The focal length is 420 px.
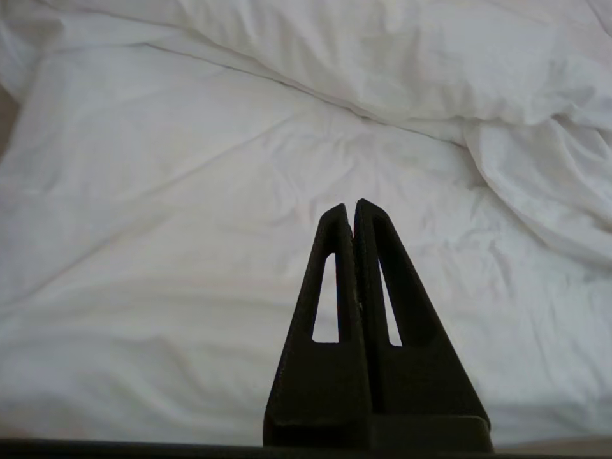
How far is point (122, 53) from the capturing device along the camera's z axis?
1.564 feet

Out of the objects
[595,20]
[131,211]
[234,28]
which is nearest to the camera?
[131,211]

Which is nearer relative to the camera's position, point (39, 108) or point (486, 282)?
point (39, 108)

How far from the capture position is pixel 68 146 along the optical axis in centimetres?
39.4

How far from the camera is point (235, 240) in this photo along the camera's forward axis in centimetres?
39.2

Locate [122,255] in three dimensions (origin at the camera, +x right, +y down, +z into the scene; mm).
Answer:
(-152, 22, 347)

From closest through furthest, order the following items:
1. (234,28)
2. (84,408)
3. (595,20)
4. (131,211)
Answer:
(84,408)
(131,211)
(234,28)
(595,20)

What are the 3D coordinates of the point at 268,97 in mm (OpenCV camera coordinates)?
(-47, -165, 520)

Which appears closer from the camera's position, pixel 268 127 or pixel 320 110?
pixel 268 127

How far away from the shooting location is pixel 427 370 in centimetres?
7.7

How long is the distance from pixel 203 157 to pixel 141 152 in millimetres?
59

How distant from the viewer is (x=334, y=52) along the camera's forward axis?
0.485 meters

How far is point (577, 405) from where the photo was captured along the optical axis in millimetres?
506

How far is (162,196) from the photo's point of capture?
39.0cm

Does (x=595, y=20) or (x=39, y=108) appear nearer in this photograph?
(x=39, y=108)

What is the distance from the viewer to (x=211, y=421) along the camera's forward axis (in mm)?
381

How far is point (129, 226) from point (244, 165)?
5.53 inches

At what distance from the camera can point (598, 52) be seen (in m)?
0.955

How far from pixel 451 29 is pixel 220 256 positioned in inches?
14.27

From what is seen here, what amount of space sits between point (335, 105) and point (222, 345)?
352 millimetres

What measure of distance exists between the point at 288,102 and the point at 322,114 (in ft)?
0.155

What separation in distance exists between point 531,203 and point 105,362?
1.760ft

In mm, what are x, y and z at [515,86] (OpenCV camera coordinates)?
(253, -173, 495)
